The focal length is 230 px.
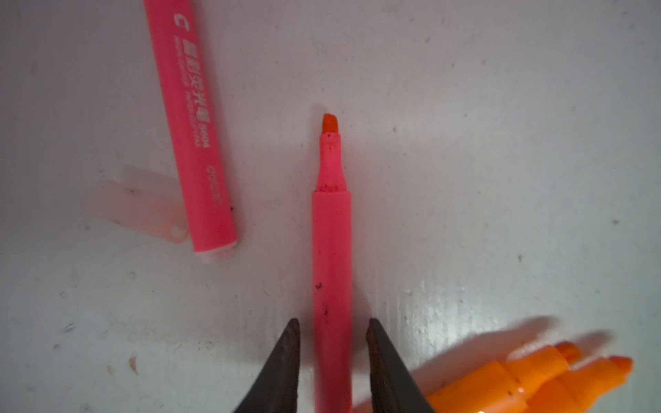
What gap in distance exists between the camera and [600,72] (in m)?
0.081

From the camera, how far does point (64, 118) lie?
9.8 centimetres

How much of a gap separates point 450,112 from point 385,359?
0.274 feet

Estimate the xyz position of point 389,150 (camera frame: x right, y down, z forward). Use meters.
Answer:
(0.022, -0.019, 0.089)

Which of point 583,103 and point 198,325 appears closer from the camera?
point 583,103

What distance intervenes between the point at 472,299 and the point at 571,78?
0.272 ft

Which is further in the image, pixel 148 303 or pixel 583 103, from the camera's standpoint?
pixel 148 303

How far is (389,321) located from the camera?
0.097 metres

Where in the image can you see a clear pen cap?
(143, 204)

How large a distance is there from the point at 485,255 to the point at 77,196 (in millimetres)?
173

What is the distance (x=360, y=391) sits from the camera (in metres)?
0.101

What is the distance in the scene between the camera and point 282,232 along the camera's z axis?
0.317 feet

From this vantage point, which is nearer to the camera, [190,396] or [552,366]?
[552,366]

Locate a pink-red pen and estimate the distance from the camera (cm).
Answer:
(331, 232), 8.3 cm

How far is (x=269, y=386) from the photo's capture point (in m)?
0.065

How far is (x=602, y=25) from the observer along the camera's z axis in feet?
0.260

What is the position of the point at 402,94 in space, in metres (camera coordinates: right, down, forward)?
(0.026, -0.038, 0.087)

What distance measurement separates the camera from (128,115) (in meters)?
0.096

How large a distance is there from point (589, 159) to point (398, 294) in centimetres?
8.3
